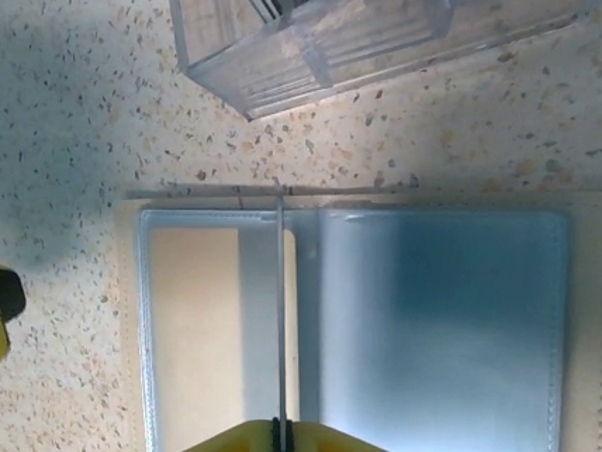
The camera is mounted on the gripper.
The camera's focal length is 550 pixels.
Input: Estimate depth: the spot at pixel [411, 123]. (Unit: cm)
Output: 14
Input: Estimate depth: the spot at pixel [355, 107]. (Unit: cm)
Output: 15
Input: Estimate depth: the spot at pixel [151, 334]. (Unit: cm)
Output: 20
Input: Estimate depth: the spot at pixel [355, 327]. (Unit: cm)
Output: 16
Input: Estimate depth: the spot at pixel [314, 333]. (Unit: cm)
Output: 16
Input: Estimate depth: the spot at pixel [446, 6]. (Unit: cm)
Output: 11
